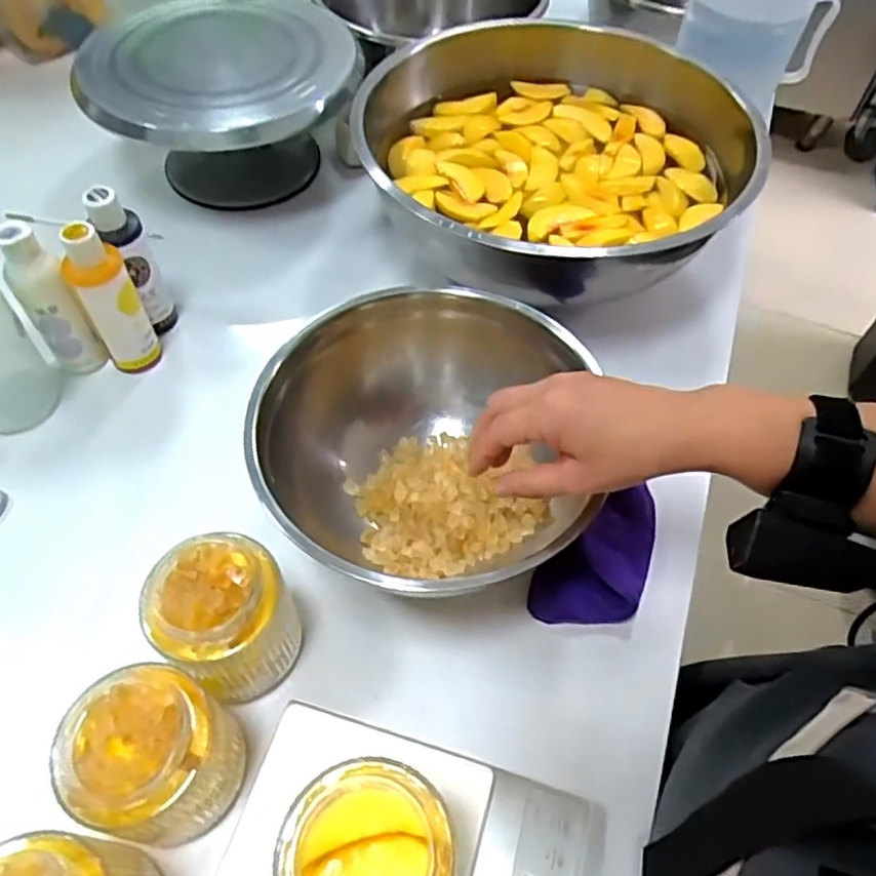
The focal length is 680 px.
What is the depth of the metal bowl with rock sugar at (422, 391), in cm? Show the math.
Edges: (257, 497), (602, 497)
True size ≈ 26.5 cm
Apparent size = 602 − 257 = 345 px
Depth = focal length × true size / apparent size = 680 × 26.5 / 345 = 52.2 cm
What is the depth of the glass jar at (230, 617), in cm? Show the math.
Edges: (226, 532), (226, 703)
True size ≈ 11.4 cm
Apparent size = 703 − 532 = 171 px
Depth = focal length × true size / apparent size = 680 × 11.4 / 171 = 45.3 cm
